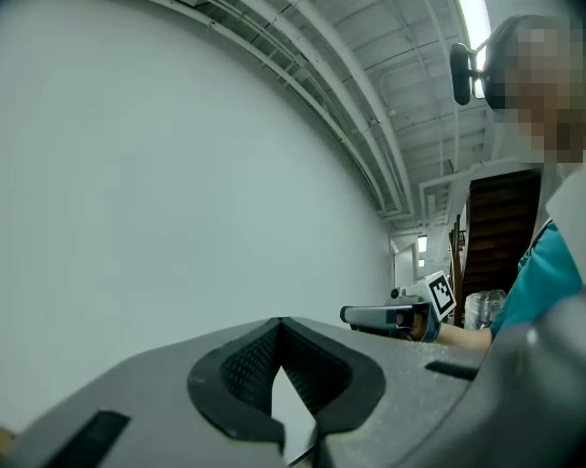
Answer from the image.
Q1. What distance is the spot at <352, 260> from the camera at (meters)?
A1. approx. 1.33 metres

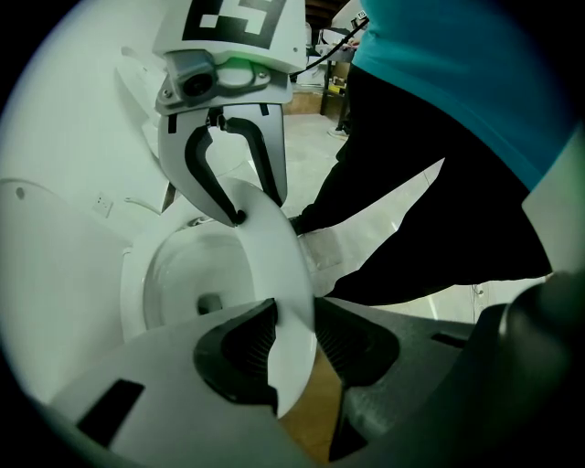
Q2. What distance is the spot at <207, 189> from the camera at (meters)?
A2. approx. 0.10 metres

